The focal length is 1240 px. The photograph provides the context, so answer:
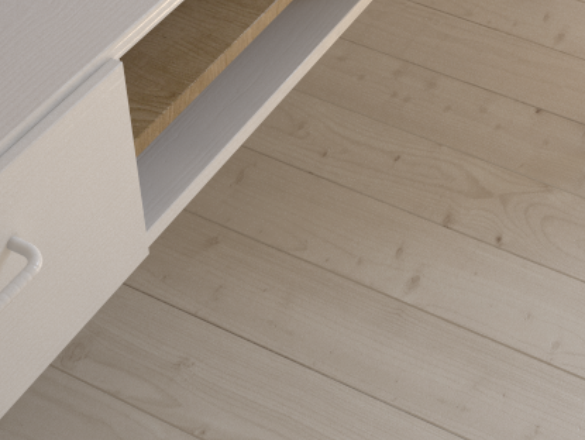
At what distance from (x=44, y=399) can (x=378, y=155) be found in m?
0.44

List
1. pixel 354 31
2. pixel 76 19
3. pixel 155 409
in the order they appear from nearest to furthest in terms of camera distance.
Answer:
pixel 76 19, pixel 155 409, pixel 354 31

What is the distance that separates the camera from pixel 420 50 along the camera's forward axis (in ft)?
5.00

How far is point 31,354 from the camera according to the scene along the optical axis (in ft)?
2.91

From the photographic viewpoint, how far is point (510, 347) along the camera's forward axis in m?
1.21

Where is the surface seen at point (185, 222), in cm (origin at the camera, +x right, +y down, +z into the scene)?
(-11, 0, 134)

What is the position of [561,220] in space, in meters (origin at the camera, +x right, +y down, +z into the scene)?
(0.29, 0.00, 1.32)

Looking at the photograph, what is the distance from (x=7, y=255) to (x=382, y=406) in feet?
1.54

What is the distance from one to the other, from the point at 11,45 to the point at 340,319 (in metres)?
0.51

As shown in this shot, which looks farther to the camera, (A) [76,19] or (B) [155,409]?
(B) [155,409]

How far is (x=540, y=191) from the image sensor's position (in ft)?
4.44

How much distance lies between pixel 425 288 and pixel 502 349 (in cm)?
10

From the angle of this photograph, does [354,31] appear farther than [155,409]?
Yes

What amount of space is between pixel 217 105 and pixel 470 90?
474 millimetres

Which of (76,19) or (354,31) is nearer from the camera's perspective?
(76,19)

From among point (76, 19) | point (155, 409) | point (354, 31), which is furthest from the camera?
point (354, 31)

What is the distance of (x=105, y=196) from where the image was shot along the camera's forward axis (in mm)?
889

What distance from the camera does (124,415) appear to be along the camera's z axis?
1.18 m

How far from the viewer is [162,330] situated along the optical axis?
124cm

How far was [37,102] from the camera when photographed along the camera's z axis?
802mm

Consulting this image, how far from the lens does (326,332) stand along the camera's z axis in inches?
48.5

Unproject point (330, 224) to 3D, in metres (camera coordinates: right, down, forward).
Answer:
(0.04, 0.00, 1.33)

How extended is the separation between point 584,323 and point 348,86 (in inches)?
16.7
